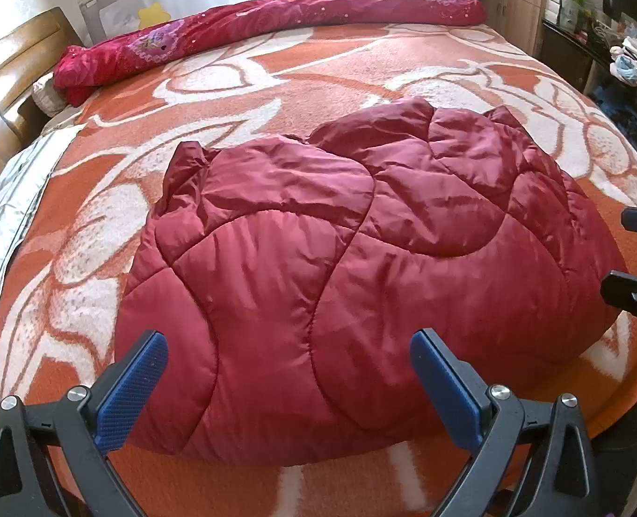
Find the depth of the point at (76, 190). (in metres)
I'd say 0.422 metres.
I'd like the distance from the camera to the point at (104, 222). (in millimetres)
366 millimetres, roughly.
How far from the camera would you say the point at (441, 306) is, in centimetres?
The point at (441, 306) sits about 16.0 centimetres away.
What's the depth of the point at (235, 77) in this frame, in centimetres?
Its depth is about 57.5 centimetres.
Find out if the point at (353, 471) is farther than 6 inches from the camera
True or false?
true
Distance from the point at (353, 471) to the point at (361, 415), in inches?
Roughly 4.0 inches in a straight line.
